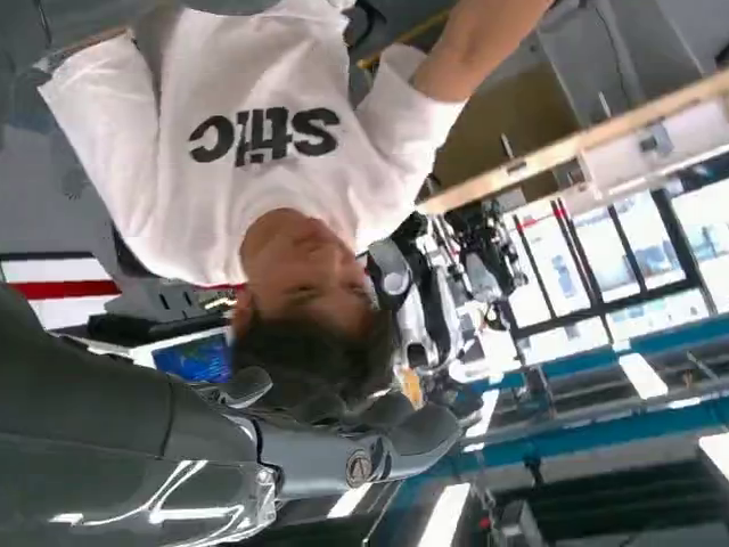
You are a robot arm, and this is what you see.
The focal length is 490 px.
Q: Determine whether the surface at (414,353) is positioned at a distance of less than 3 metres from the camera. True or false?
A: True.
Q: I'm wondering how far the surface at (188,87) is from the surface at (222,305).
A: 0.88 metres.
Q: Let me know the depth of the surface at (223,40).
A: 0.64 metres.
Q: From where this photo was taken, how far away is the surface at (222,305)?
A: 1.42 metres.
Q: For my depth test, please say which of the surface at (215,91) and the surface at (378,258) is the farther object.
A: The surface at (378,258).
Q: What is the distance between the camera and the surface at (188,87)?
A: 0.63 metres.
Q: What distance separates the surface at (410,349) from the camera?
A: 1.79 metres.
